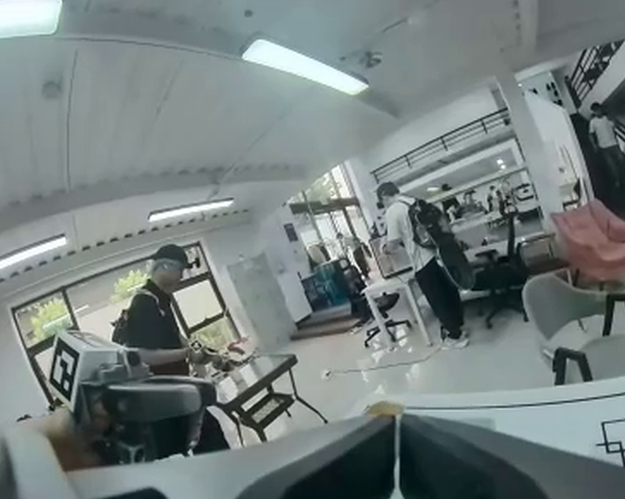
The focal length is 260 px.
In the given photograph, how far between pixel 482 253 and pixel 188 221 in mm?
4908

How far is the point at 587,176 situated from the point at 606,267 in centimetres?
294.3

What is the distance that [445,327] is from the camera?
78.72 inches

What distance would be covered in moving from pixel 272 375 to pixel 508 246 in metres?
2.305

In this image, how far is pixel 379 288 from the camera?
2.577 m

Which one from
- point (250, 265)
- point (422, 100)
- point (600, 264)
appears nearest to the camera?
point (600, 264)

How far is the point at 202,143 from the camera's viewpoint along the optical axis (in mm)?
2893

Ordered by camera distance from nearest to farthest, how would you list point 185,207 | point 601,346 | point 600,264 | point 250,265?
point 601,346 < point 600,264 < point 185,207 < point 250,265

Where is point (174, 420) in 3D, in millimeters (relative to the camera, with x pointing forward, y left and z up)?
(224, 146, -158)

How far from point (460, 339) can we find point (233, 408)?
1.890m

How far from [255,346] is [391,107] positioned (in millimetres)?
4599

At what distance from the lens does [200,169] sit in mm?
3426

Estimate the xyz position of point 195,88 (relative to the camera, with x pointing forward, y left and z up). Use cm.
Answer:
(205.6, 101.2, 130.7)

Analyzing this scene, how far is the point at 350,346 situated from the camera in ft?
10.938

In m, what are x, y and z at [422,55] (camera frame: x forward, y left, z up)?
(2.316, -0.995, 2.102)

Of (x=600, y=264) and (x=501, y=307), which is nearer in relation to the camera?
(x=600, y=264)

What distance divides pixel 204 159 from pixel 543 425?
3705 millimetres

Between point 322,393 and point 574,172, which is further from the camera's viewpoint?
point 574,172

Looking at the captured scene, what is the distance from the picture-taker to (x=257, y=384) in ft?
5.496

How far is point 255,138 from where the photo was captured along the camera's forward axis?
10.486 feet

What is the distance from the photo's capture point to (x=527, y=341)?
144.1 centimetres

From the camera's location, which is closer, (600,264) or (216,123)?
(600,264)

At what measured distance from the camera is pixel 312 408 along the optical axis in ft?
6.273
